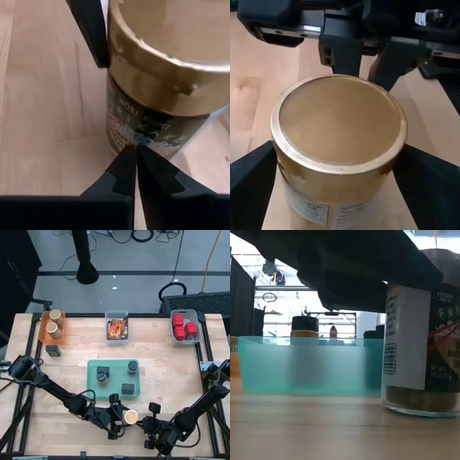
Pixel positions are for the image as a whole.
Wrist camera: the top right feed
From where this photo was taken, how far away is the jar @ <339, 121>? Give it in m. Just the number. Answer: 0.088
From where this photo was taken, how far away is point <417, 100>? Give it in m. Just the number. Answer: 0.253
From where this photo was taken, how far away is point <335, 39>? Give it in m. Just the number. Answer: 0.133
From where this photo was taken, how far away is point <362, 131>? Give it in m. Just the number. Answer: 0.086
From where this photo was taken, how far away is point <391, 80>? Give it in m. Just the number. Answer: 0.149
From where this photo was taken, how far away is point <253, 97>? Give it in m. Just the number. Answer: 0.228
